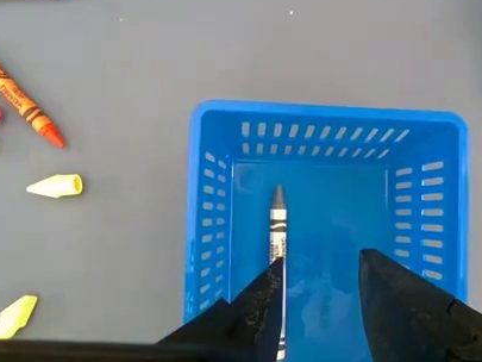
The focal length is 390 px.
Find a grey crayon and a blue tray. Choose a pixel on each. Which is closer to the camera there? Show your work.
Grey crayon: at (276, 232), depth ≈ 20.1 cm
Blue tray: at (442, 222), depth ≈ 16.8 cm
Comparison: 16.8 < 20.1
Closer: blue tray
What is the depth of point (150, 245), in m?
0.203
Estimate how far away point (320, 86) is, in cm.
21.4
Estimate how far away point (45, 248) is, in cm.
19.9
